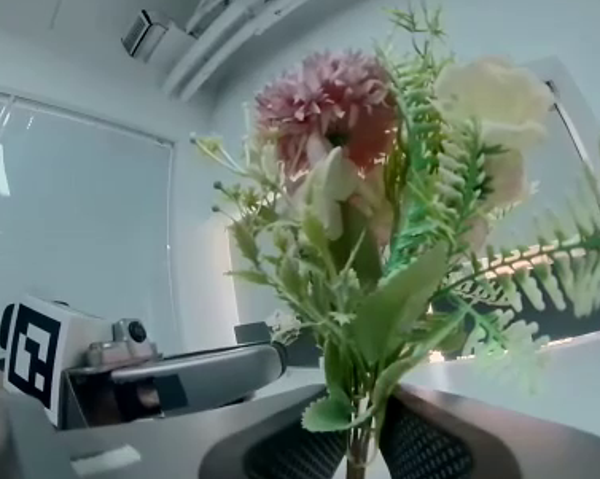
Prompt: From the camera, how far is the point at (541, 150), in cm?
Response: Roughly 62.7 cm

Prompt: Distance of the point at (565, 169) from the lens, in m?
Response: Roughly 0.557 m

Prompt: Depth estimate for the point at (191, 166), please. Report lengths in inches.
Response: Roughly 71.6 in

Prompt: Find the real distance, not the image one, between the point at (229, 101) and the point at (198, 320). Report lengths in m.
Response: Roughly 1.652 m

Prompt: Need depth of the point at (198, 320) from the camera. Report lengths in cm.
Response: Roughly 150.4 cm

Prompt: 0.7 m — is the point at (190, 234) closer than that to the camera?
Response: No

